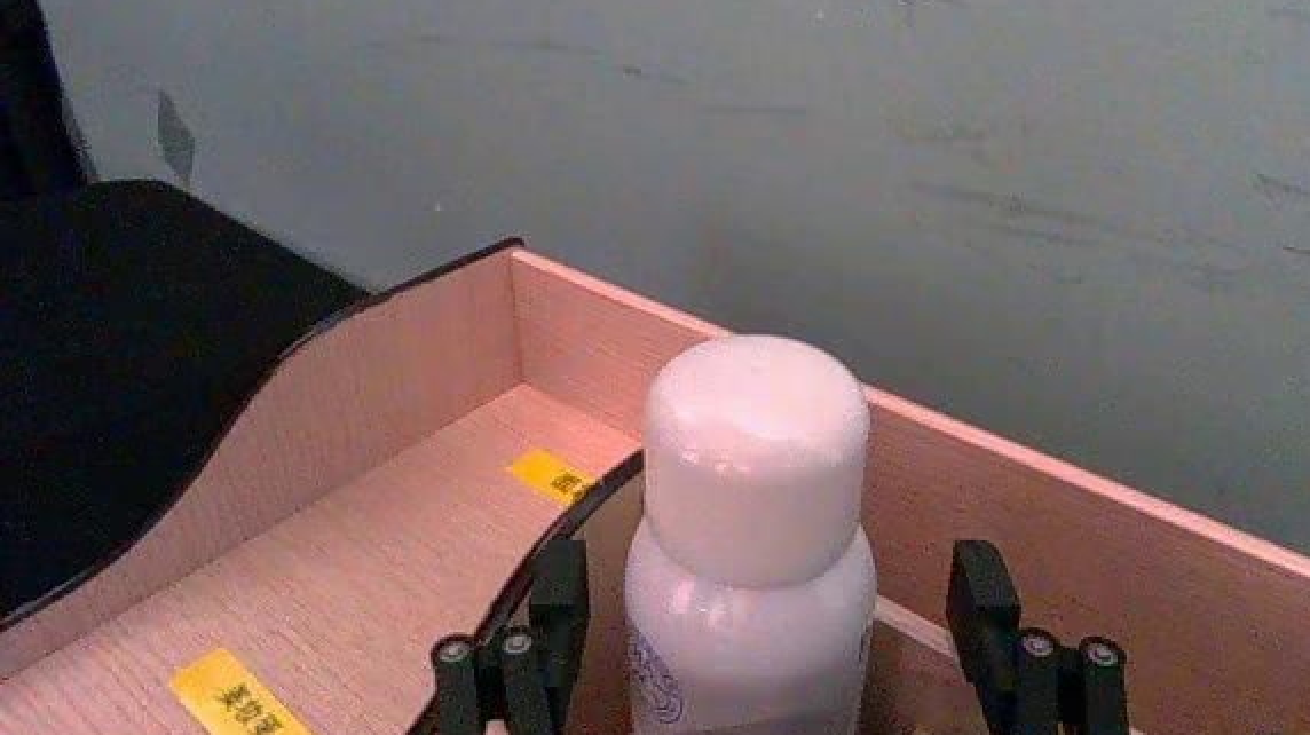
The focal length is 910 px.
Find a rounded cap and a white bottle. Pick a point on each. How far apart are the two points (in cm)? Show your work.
Rounded cap: pixel (756, 433), depth: about 13.0 cm
White bottle: pixel (750, 568), depth: about 13.6 cm
Difference in the image plane: about 2.1 cm
Depth difference = 13.6 - 13.0 = 0.6 cm
Straight-line distance = sqrt(difference in the image plane^2 + depth difference^2) = sqrt(2.1^2 + 0.6^2) = 2.2 cm
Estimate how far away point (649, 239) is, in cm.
39.3
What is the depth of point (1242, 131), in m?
0.233
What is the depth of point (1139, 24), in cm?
23.9
